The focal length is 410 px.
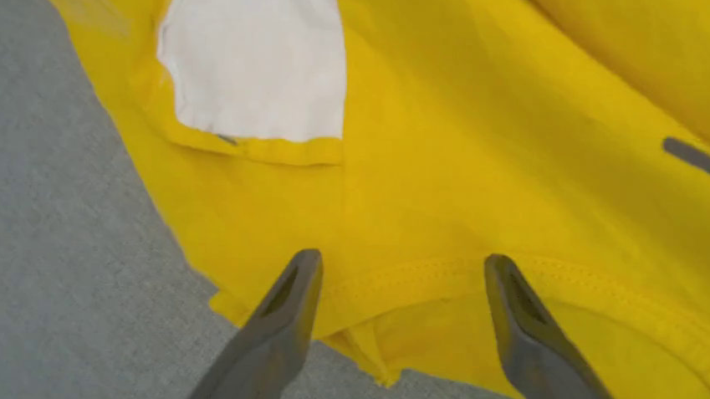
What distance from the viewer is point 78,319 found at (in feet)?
0.444

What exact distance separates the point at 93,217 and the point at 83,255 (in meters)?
0.012

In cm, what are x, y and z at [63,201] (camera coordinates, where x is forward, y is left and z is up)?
(13.8, 9.3, -0.1)

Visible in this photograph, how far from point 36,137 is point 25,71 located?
0.025 meters

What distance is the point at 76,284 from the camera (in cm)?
13.6

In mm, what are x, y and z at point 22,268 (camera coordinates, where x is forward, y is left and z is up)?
(142, 111, -23)

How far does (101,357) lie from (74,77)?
93mm

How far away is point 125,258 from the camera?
0.133 m

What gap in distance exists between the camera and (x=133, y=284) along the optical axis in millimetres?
131

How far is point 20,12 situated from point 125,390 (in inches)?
5.32

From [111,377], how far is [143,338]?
0.018 metres

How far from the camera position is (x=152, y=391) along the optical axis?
12.6 centimetres

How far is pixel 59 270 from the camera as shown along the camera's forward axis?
5.42 inches

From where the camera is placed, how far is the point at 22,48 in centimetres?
15.0

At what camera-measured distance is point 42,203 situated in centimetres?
14.0

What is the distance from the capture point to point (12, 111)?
147 millimetres

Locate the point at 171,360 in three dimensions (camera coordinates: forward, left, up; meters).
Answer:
(0.125, 0.055, -0.048)
